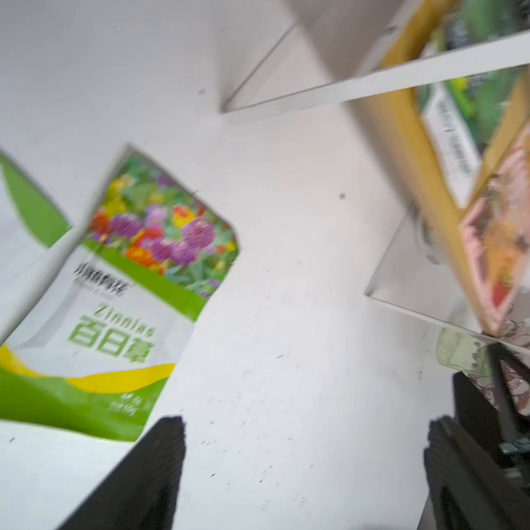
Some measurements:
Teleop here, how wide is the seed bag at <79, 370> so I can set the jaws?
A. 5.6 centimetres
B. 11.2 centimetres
B
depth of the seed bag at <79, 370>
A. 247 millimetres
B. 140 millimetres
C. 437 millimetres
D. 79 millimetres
A
